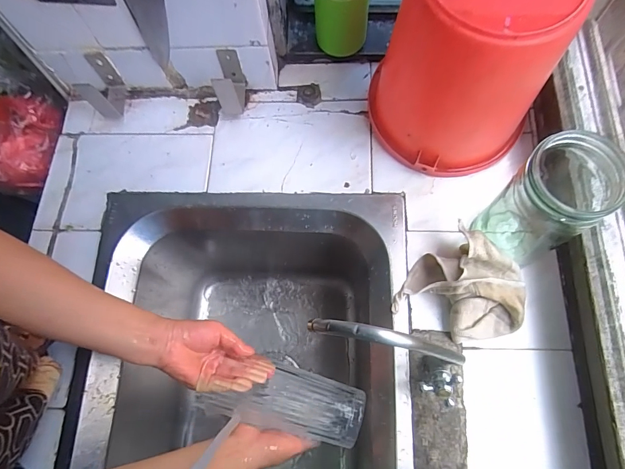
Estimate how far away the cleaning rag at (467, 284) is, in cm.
42.9
